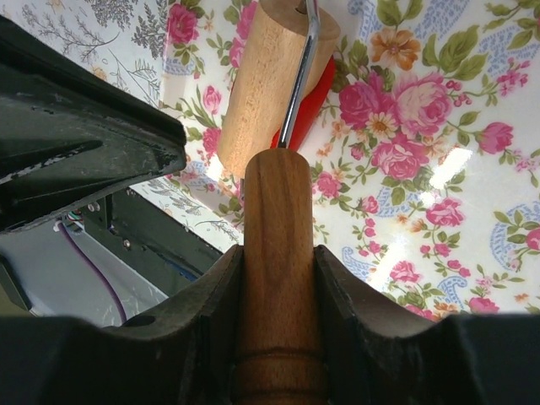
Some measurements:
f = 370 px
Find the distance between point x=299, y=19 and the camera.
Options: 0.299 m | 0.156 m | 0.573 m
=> 0.156 m
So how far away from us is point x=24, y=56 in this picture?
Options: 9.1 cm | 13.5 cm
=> 13.5 cm
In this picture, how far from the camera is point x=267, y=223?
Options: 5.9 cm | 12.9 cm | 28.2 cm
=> 12.9 cm
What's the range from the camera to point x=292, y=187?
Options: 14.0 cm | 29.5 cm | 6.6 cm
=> 14.0 cm
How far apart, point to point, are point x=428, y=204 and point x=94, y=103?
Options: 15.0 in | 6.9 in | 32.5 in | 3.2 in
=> 6.9 in
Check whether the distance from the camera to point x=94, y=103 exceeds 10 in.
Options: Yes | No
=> No
